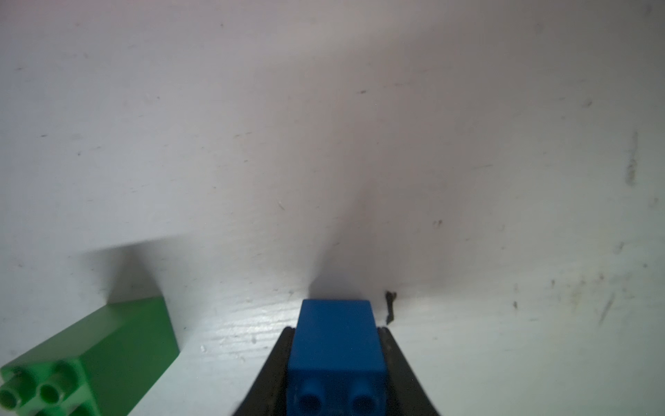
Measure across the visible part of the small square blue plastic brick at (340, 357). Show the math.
Actual size ~ 3.0 cm
Endpoints: (289, 357), (383, 357)
Apparent size = 383 - 289 = 94 px
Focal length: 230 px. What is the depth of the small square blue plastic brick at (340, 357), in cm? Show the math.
Depth = focal length * actual size / apparent size = 230 * 3.0 / 94 = 7.3 cm
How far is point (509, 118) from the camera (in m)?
0.097
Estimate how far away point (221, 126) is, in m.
0.100
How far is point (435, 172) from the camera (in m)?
0.102
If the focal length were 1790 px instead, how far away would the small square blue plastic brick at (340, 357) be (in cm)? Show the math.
Depth = focal length * actual size / apparent size = 1790 * 3.0 / 94 = 57.1 cm
